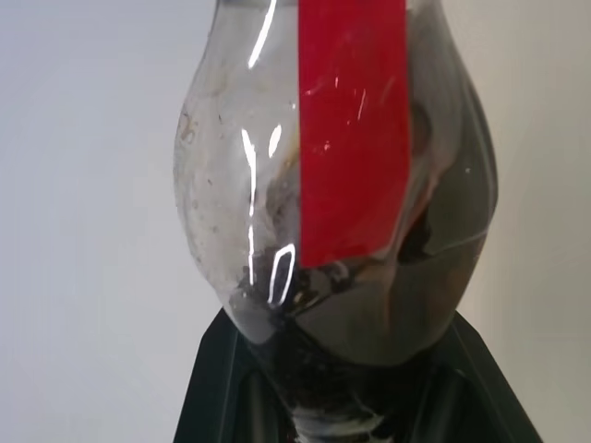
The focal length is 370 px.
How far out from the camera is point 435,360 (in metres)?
0.069

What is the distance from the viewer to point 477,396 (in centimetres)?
6.1

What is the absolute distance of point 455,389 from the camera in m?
0.064

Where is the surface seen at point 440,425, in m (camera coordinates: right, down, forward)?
(0.026, 0.036, 0.064)

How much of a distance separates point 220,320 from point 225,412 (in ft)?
0.066

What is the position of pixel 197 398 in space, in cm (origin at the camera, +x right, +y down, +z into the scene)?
(-1.6, 2.8, 5.8)

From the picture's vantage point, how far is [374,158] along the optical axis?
0.203 ft

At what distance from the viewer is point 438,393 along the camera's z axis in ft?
0.215

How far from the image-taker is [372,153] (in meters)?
0.062

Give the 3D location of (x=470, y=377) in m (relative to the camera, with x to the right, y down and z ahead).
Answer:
(0.031, 0.027, 0.063)

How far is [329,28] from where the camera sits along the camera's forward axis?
5.8cm

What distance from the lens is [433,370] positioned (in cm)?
6.8

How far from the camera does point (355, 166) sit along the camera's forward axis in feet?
0.201
